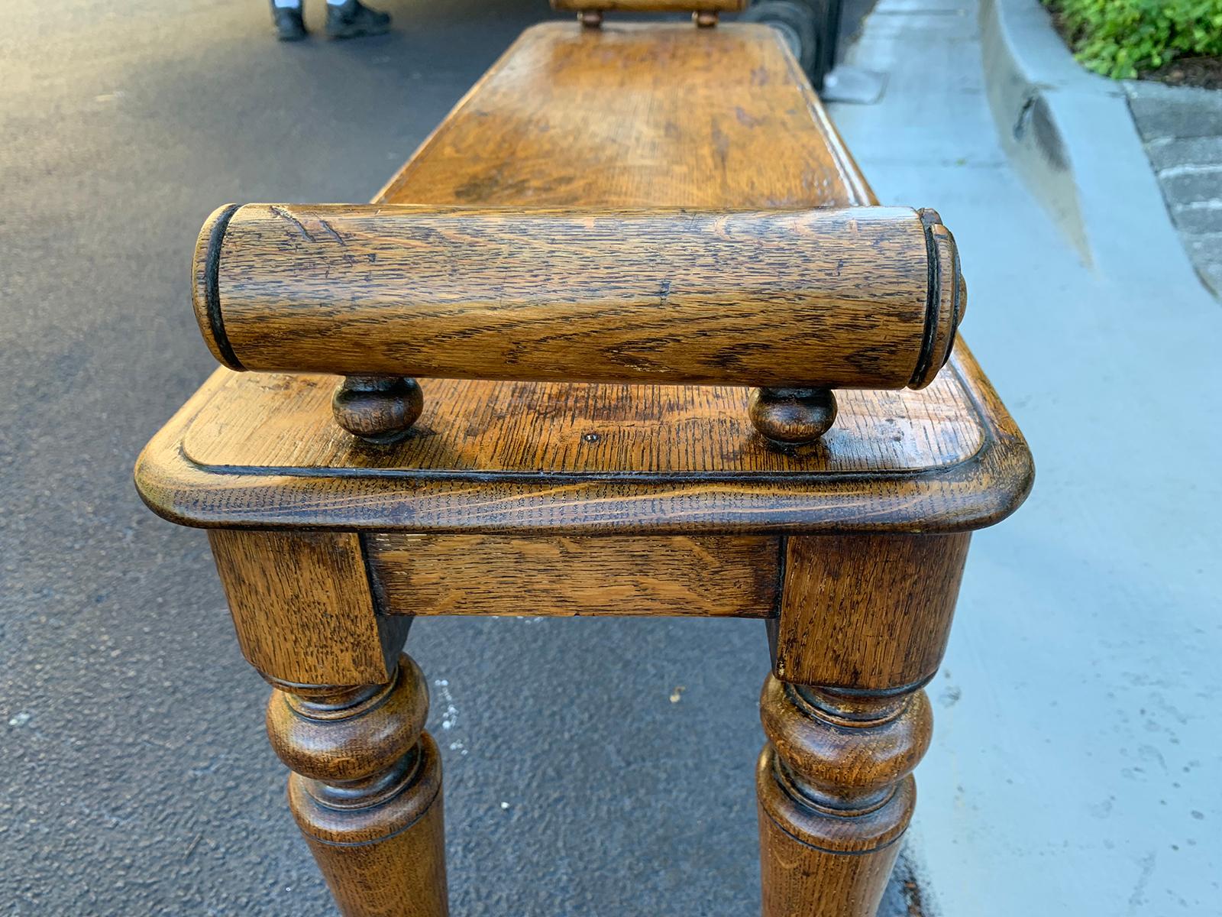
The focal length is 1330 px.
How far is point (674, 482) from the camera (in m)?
0.594
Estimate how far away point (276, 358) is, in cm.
55.0
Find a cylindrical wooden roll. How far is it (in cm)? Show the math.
Location: (580, 296)
Edge pixels: (195, 290), (964, 296)
Apparent size = sqrt((964 - 195)**2 + (296 - 290)**2) = 769 px
Actual size ~ 31.0 cm
Depth = focal length * actual size / apparent size = 1330 * 31.0 / 769 = 53.6 cm
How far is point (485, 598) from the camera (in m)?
0.666
